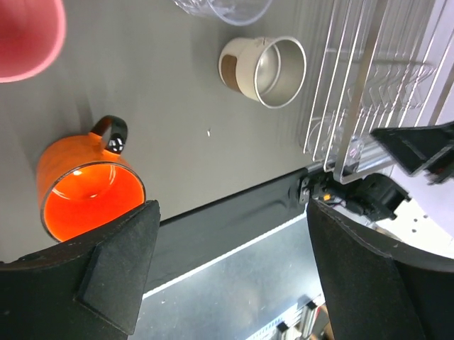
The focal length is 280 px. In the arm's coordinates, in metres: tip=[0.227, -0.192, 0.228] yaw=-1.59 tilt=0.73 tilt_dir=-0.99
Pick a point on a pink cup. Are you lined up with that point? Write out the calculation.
Pink cup: at (32, 24)
Where the gripper would land if lowered vertically: (118, 115)
Gap right in the image ≈ -0.057 m
Gap up in the image ≈ 0.089 m
Image right, in the arm's axes = (cos(yaw), sin(yaw)) = (cos(-1.59), sin(-1.59)) = (-0.019, -1.000)
Image up, in the arm's axes = (-sin(yaw), cos(yaw)) = (1.000, -0.019)
Move = gap right × image right + gap up × image up = -0.057 × (-0.019, -1.000) + 0.089 × (1.000, -0.019) = (0.090, 0.055) m
Target = tip + move = (0.227, -0.192) + (0.090, 0.055) = (0.317, -0.137) m
Distance to move = √(0.090² + 0.055²) = 0.105 m
Lined up (within 0.02 m)? 0.105 ≥ 0.02, so no
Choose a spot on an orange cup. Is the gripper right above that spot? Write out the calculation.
Orange cup: at (89, 185)
Where the gripper would land if lowered vertically: (118, 115)
Gap right in the image ≈ -0.049 m
Gap up in the image ≈ -0.074 m
Image right, in the arm's axes = (cos(yaw), sin(yaw)) = (cos(-1.59), sin(-1.59)) = (-0.019, -1.000)
Image up, in the arm's axes = (-sin(yaw), cos(yaw)) = (1.000, -0.019)
Move = gap right × image right + gap up × image up = -0.049 × (-0.019, -1.000) + (-0.074) × (1.000, -0.019) = (-0.073, 0.050) m
Target = tip + move = (0.227, -0.192) + (-0.073, 0.050) = (0.154, -0.142) m
Distance to move = √((-0.073)² + 0.050²) = 0.088 m
Lined up (within 0.02 m)? 0.088 ≥ 0.02, so no
